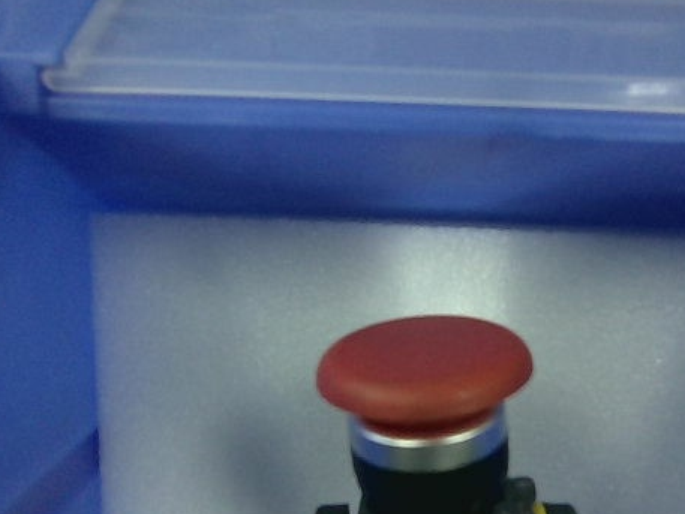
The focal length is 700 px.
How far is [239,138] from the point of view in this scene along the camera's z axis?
0.489ft

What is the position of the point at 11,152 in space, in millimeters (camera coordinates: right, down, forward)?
(-68, -21, 149)

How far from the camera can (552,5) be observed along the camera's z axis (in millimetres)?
160

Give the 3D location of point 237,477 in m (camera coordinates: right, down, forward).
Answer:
(-0.030, 0.063, 0.200)

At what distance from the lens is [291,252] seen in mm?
192

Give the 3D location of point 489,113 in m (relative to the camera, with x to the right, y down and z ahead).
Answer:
(0.029, -0.029, 0.139)

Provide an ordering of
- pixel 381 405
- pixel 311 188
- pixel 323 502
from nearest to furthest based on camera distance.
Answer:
pixel 381 405, pixel 311 188, pixel 323 502

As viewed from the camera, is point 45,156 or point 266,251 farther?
point 266,251

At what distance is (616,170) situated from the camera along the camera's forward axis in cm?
15.4

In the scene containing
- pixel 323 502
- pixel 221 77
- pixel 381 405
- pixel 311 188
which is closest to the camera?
pixel 381 405

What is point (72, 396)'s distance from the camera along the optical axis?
0.18 metres

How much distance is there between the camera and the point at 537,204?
0.18 m

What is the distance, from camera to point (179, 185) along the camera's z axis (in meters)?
0.18

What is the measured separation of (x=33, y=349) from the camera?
0.17 metres

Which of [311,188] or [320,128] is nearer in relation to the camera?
[320,128]

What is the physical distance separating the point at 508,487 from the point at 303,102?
0.09 meters

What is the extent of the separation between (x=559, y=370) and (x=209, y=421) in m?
0.10

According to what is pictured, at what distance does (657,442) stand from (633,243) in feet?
0.19

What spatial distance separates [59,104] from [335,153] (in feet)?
0.18

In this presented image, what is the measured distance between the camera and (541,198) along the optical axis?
6.79 inches

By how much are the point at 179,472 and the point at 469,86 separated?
0.442 feet

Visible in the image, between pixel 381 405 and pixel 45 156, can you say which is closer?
pixel 381 405

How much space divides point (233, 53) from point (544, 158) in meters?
0.07
